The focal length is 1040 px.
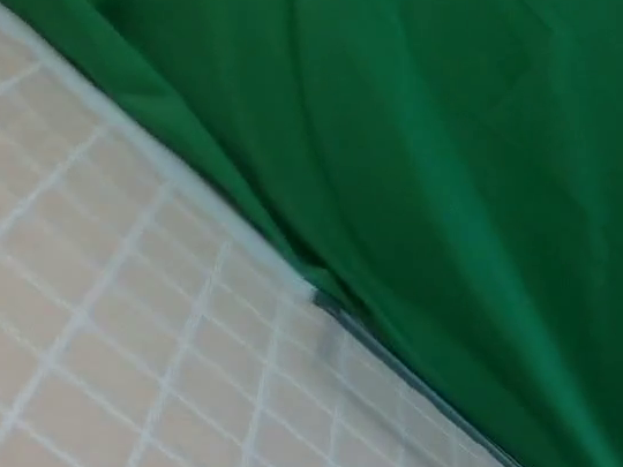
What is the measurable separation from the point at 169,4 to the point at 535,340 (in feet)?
1.02

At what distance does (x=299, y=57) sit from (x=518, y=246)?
0.18 meters

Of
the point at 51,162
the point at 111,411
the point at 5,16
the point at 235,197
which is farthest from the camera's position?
the point at 235,197

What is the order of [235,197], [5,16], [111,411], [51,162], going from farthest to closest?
1. [235,197]
2. [5,16]
3. [51,162]
4. [111,411]

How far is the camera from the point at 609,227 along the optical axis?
2.124 ft

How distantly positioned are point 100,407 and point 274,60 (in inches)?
11.07

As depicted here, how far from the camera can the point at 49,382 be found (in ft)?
1.32

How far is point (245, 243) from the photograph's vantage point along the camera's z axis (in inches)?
24.63

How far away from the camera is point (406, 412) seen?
2.038 ft

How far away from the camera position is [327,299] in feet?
2.15

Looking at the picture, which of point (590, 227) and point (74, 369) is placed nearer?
point (74, 369)

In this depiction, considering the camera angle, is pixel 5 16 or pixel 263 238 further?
pixel 263 238

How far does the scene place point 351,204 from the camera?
2.144 feet

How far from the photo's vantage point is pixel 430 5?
0.61 m

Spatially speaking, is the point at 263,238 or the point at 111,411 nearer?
the point at 111,411

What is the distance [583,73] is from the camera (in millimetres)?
614

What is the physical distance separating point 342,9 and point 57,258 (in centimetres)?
24.2

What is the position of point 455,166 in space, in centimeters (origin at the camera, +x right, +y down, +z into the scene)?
(8.9, -4.2, 64.2)

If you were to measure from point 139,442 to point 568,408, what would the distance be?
1.192ft

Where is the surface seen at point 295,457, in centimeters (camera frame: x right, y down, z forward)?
(-0.7, 10.5, 49.3)

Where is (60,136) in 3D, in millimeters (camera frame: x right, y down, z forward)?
(-125, -49, 549)

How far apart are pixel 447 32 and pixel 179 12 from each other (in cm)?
15.7

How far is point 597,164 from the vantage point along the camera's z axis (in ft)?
2.08
